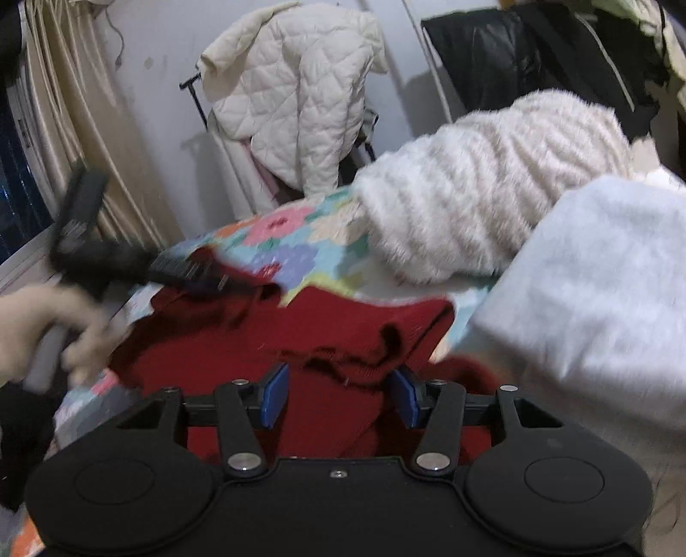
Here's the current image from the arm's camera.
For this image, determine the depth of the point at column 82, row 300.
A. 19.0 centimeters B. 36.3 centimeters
A
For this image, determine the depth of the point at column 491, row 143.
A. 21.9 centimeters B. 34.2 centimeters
A
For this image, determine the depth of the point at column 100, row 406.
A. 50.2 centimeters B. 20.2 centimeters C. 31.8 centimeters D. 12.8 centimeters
C
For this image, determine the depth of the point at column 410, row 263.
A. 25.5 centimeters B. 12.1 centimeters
A
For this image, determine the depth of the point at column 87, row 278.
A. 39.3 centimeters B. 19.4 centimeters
B
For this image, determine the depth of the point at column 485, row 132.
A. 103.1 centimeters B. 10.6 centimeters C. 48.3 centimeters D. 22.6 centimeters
D
